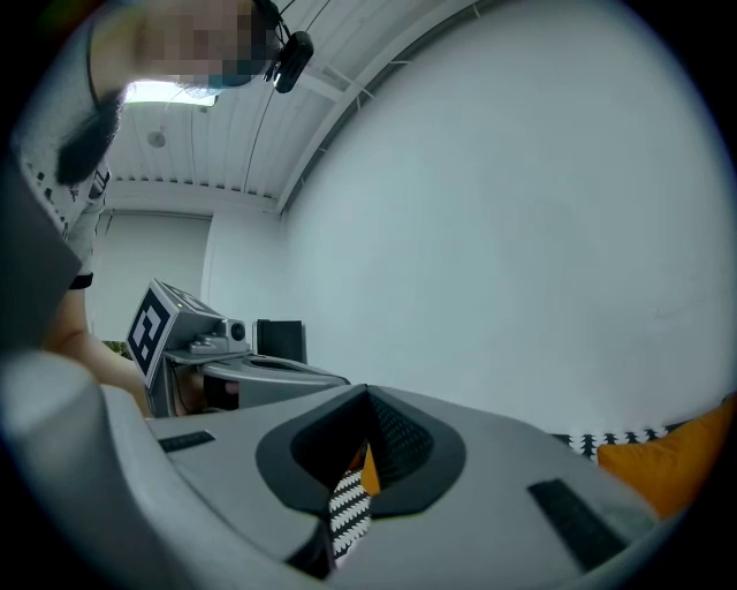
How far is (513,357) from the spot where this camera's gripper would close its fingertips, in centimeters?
52.8

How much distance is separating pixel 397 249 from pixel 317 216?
1.13 metres

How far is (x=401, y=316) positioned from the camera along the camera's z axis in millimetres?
726

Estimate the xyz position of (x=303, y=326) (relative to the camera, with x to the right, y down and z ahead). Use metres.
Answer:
(-0.601, 0.320, 1.579)

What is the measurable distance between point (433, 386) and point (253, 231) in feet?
9.54

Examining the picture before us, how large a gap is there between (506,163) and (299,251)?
6.194 ft

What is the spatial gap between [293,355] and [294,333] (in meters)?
0.19

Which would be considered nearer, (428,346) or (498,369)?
(498,369)

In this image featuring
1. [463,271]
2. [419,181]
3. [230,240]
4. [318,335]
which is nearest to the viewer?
[463,271]

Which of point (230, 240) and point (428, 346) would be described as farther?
point (230, 240)

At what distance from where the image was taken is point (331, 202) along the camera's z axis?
1.36 metres

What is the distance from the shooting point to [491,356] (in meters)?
0.44

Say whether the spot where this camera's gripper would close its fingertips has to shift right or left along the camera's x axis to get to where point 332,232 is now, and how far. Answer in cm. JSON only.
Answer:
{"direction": "left", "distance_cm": 25.9}

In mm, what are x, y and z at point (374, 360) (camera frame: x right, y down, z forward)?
(41, 331, 821)

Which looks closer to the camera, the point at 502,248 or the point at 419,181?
the point at 502,248

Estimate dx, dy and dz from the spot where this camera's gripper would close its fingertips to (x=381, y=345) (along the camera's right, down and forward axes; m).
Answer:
(0.079, 0.192, 0.686)

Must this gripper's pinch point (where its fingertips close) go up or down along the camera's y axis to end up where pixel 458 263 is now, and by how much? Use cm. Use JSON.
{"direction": "up", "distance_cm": 15.6}

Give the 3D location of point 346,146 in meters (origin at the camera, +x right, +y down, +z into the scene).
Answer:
(-0.180, -1.293, 1.257)

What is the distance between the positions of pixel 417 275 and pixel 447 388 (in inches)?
17.36

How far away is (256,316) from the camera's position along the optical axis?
6.717 ft

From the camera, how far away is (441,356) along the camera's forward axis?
1.863 feet

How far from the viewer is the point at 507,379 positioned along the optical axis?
39.2 cm

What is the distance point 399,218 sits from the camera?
780 mm

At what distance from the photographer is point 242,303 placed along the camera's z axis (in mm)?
1982

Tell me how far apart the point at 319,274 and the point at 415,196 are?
954 millimetres

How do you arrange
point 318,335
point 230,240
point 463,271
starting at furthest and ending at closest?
point 230,240 → point 318,335 → point 463,271

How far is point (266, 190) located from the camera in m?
2.27
